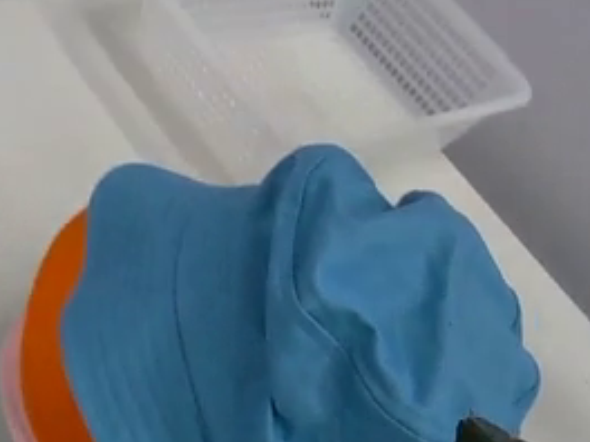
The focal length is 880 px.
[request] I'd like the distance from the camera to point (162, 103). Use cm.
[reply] ~78.2 centimeters
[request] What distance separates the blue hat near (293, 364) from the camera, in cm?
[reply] ~32.2 centimeters
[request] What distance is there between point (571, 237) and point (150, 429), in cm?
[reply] ~68.7 centimeters
